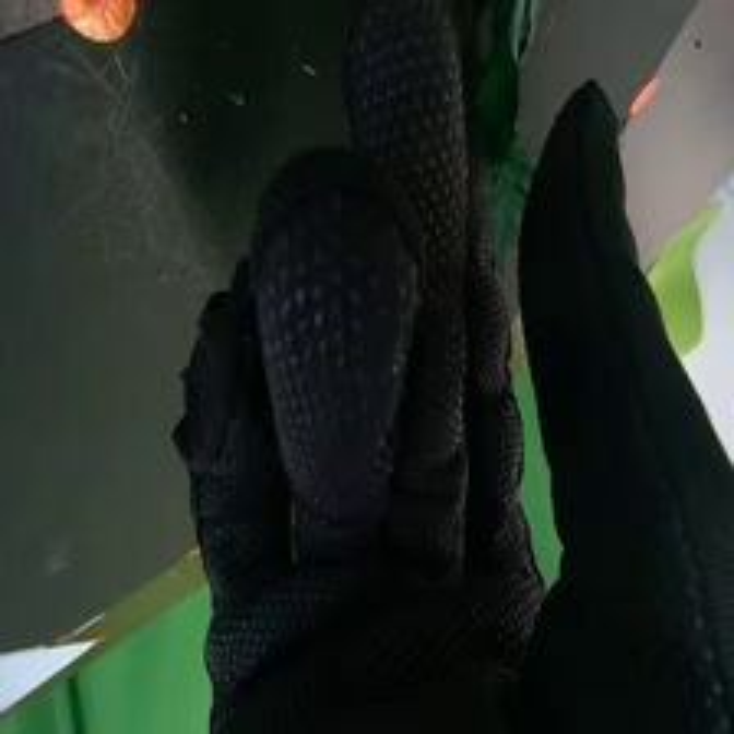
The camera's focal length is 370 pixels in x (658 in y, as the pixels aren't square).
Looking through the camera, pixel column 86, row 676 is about 115 centimetres away.
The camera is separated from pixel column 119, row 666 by 116 centimetres.
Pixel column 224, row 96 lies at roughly 11 centimetres from the camera.
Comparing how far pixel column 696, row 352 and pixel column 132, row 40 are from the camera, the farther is pixel column 696, row 352.
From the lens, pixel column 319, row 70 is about 12 centimetres away.
